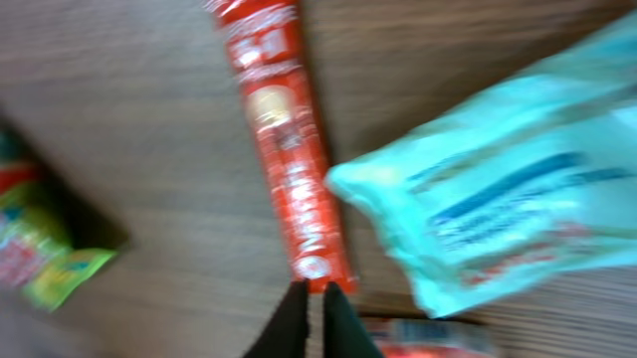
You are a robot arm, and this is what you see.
The range from the camera to the spot at pixel [184, 232] is 19.4 centimetres.
The range from the camera to the spot at pixel [59, 293] is 24.4 centimetres.
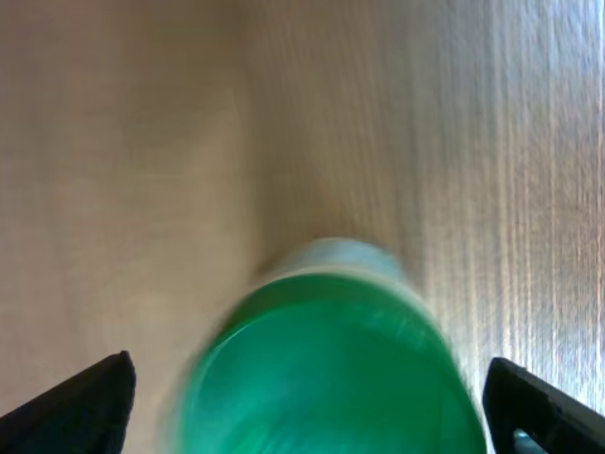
The range from the camera to the spot at pixel [78, 88] is 16.7 centimetres.
The range from the camera to the spot at pixel [0, 82] is 17.1 centimetres.
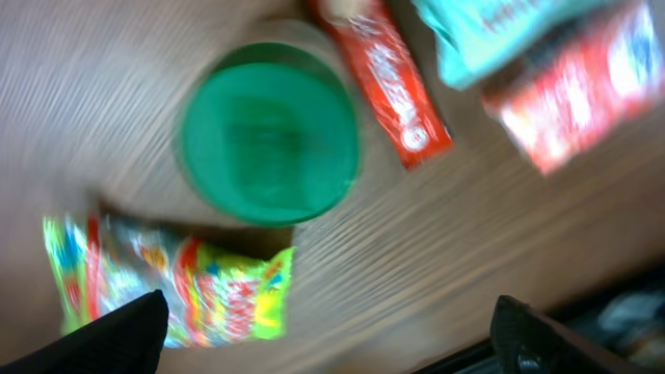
The range from the camera to the spot at pixel [540, 89] is 16.9 centimetres.
The range from the camera to the spot at pixel [21, 251] is 26.1 centimetres.
